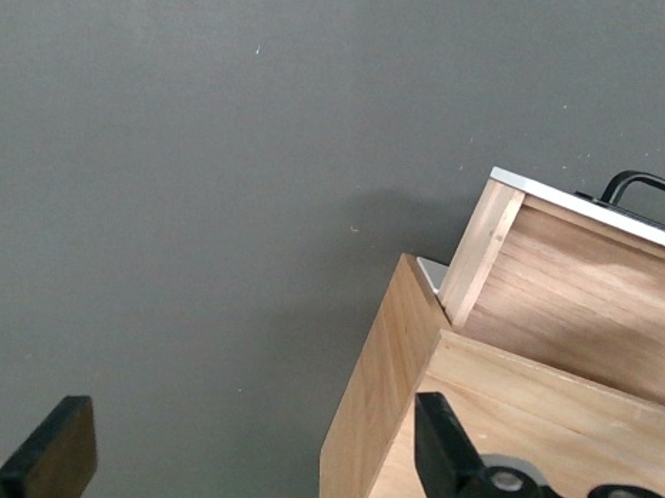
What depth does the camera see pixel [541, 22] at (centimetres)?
52.9
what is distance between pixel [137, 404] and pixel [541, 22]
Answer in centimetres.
59.1
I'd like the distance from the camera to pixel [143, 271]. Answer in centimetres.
59.2
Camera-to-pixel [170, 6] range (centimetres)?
51.8
